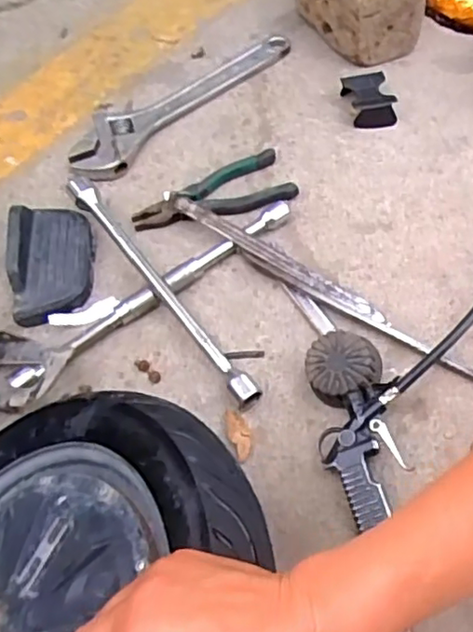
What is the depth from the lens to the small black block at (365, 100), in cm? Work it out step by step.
Edges: (368, 72), (368, 129)
True span across the view ~ 7.4 cm
Span in the image = 129 - 72 = 57 px
Focal length ~ 620 px
Distance from the camera = focal length * true span / span in the image = 620 * 7.4 / 57 = 80.5 cm
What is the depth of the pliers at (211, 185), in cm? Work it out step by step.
Edges: (131, 218), (274, 163)
True span across the view ~ 18.3 cm
Span in the image = sqrt((274 - 131)**2 + (218 - 163)**2) = 153 px
Distance from the camera = focal length * true span / span in the image = 620 * 18.3 / 153 = 74.2 cm
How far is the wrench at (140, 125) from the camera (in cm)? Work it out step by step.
Edges: (80, 174), (271, 36)
True span across the view ~ 31.5 cm
Span in the image = sqrt((271 - 80)**2 + (174 - 36)**2) = 236 px
Distance from the camera = focal length * true span / span in the image = 620 * 31.5 / 236 = 82.8 cm
